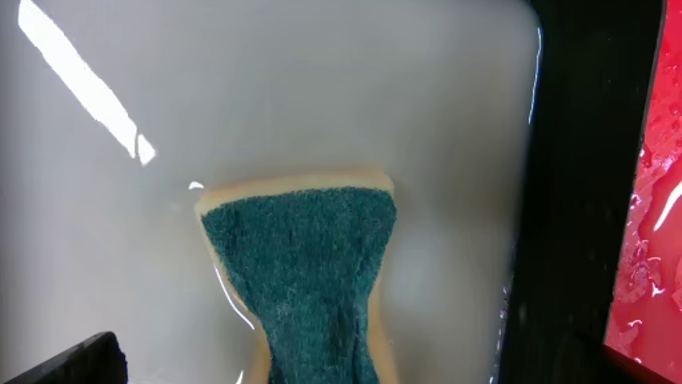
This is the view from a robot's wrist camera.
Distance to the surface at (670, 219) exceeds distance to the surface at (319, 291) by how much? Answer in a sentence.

It's 3.0 centimeters farther away.

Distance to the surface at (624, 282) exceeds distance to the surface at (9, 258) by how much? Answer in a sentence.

It's 2.5 centimeters farther away.

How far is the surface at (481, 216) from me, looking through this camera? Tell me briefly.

Roughly 14.6 centimeters.

